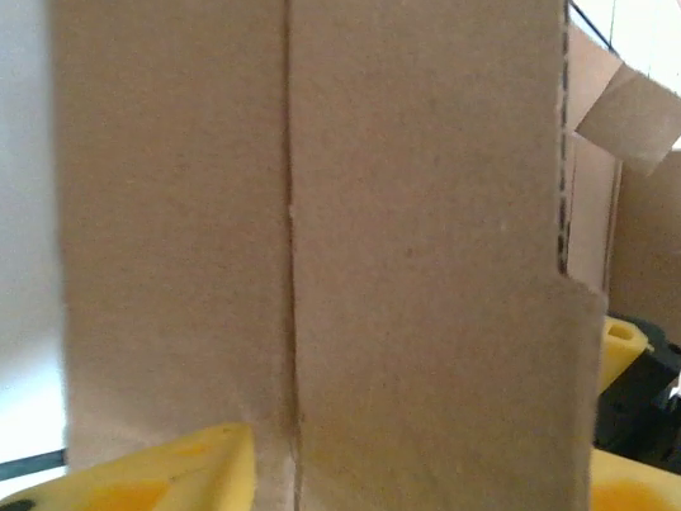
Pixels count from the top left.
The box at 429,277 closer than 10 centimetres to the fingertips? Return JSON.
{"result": true}
